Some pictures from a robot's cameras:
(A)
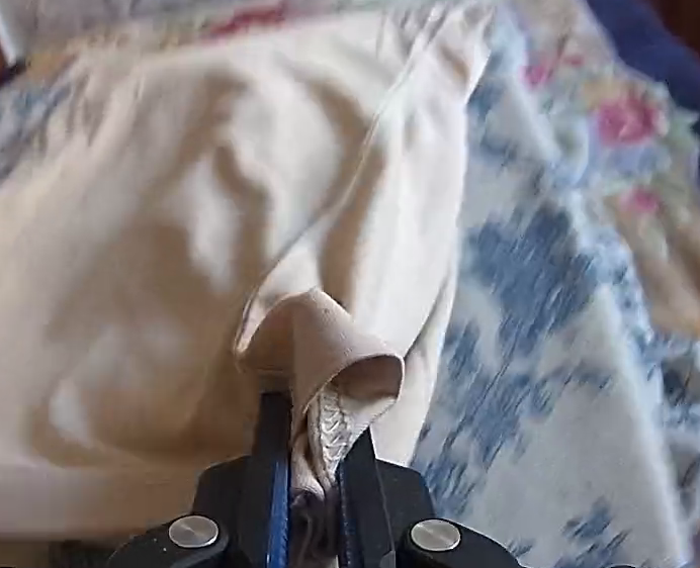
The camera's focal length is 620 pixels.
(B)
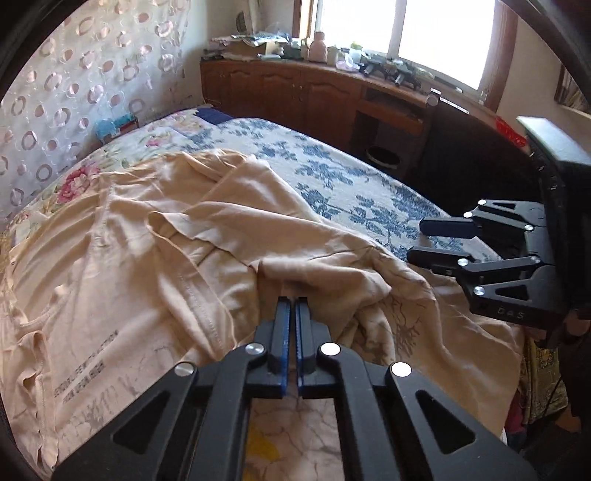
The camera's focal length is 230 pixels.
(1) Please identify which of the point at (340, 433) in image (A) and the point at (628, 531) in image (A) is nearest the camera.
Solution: the point at (340, 433) in image (A)
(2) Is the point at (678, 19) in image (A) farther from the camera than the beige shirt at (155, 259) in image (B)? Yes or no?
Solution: yes
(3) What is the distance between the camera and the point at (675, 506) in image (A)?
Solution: 13.9 cm
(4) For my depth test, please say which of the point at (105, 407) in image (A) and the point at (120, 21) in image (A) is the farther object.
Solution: the point at (120, 21) in image (A)
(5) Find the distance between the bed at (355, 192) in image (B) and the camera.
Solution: 22.2 cm
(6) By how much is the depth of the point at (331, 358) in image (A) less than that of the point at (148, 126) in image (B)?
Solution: 81.3 cm
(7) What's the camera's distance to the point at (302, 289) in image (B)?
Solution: 12.6 cm
